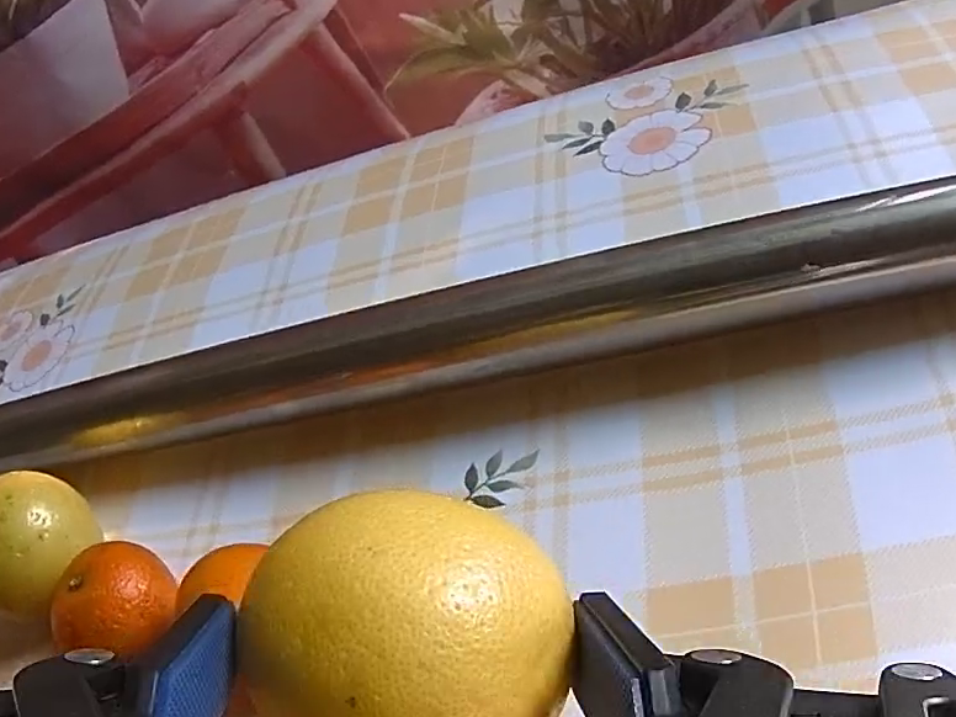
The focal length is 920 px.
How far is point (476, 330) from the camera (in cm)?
23.9
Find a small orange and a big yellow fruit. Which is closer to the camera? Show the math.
Small orange: at (113, 595), depth ≈ 22.8 cm
Big yellow fruit: at (408, 628), depth ≈ 12.5 cm
Comparison: 12.5 < 22.8
Closer to the camera: big yellow fruit
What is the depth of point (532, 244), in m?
0.289
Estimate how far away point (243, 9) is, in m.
0.615
